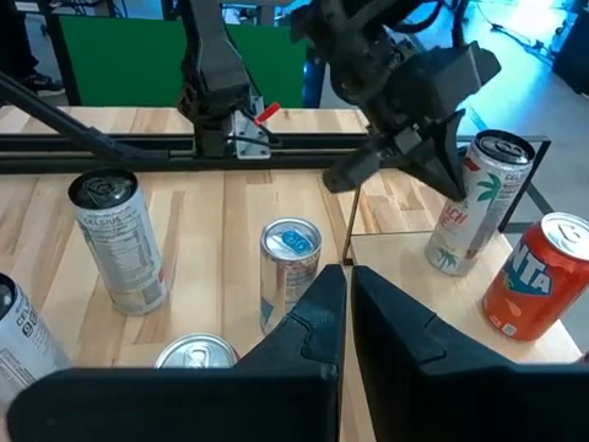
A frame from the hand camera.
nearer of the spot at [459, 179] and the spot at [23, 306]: the spot at [23, 306]
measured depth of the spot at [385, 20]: 29.1 centimetres
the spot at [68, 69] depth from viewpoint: 148.1 centimetres
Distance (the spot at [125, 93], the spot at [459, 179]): 149.0 centimetres
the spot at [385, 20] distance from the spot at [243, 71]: 27.3 centimetres
